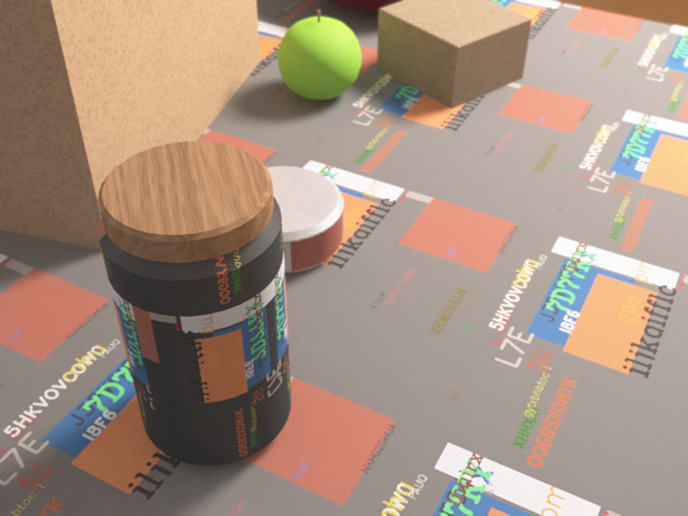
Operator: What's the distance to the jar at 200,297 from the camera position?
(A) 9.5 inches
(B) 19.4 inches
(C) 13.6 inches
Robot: (C) 13.6 inches
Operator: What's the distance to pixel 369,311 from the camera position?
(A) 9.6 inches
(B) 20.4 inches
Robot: (B) 20.4 inches
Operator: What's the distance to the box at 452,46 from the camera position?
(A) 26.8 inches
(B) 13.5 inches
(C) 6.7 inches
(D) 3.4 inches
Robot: (A) 26.8 inches
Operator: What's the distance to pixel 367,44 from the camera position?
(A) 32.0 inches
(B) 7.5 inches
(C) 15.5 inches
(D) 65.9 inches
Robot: (A) 32.0 inches
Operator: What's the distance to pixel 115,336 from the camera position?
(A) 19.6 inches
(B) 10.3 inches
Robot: (A) 19.6 inches
